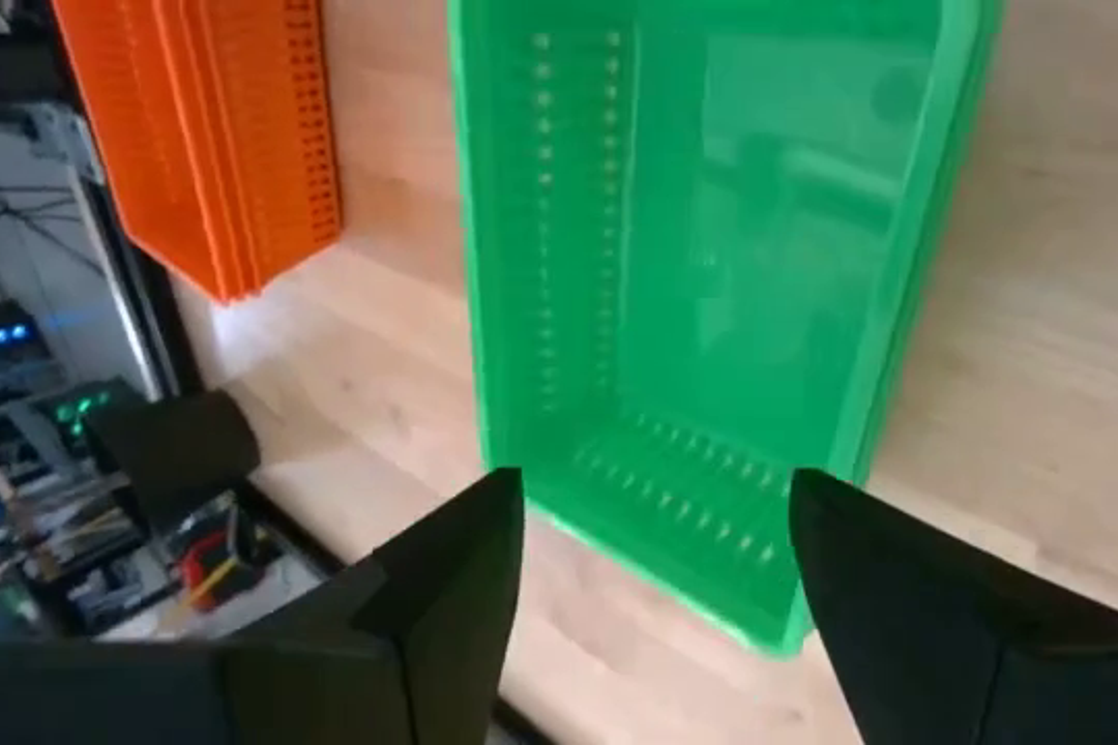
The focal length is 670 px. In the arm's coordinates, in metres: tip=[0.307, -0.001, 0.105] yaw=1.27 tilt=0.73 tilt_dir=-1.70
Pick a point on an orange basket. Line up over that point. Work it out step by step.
Orange basket: pixel (197, 71)
Going straight down, the gripper lands at: (922, 307)
Gap right in the image ≈ -0.264 m
Gap up in the image ≈ 0.057 m
Image right, in the arm's axes = (cos(yaw), sin(yaw)) = (cos(1.27), sin(1.27)) = (0.296, 0.955)
Image up, in the arm's axes = (-sin(yaw), cos(yaw)) = (-0.955, 0.296)
Move = gap right × image right + gap up × image up = -0.264 × (0.296, 0.955) + 0.057 × (-0.955, 0.296) = (-0.133, -0.235) m
Goal = tip + move = (0.307, -0.001) + (-0.133, -0.235) = (0.174, -0.236) m
Distance to move = √((-0.133)² + (-0.235)²) = 0.270 m
Lined up before moving (within 0.02 m)? 0.270 ≥ 0.02, so no
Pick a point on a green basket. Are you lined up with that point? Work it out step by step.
Green basket: pixel (713, 141)
Going straight down, the gripper lands at: (922, 307)
Gap right in the image ≈ -0.066 m
Gap up in the image ≈ 0.039 m
Image right, in the arm's axes = (cos(yaw), sin(yaw)) = (cos(1.27), sin(1.27)) = (0.296, 0.955)
Image up, in the arm's axes = (-sin(yaw), cos(yaw)) = (-0.955, 0.296)
Move = gap right × image right + gap up × image up = -0.066 × (0.296, 0.955) + 0.039 × (-0.955, 0.296) = (-0.057, -0.051) m
Goal = tip + move = (0.307, -0.001) + (-0.057, -0.051) = (0.250, -0.052) m
Distance to move = √((-0.057)² + (-0.051)²) = 0.076 m
Lined up (within 0.02 m)? 0.076 ≥ 0.02, so no
